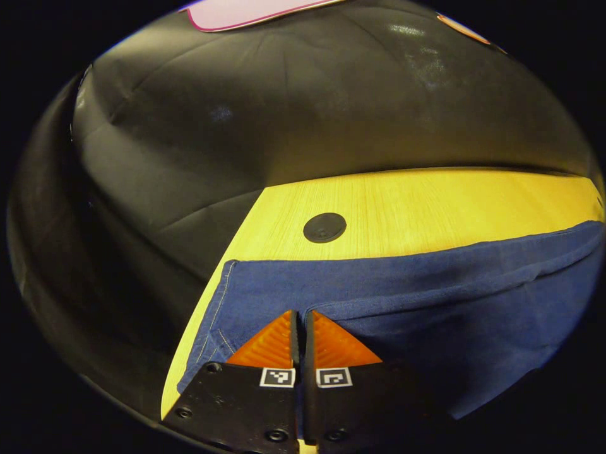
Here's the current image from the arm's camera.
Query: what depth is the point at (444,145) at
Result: Its depth is about 22.5cm.
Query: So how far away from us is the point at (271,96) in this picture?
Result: Looks like 20.9cm.
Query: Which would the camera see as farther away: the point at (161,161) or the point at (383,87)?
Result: The point at (161,161) is further away.
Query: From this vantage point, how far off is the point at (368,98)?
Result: 19.6cm or so.
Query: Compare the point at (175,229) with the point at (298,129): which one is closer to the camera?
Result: That would be the point at (298,129).
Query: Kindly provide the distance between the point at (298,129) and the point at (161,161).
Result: 26.1cm or so.
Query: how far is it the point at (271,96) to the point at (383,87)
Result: Just about 14.4cm.
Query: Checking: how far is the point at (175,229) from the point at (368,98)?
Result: Roughly 46.2cm in a straight line.
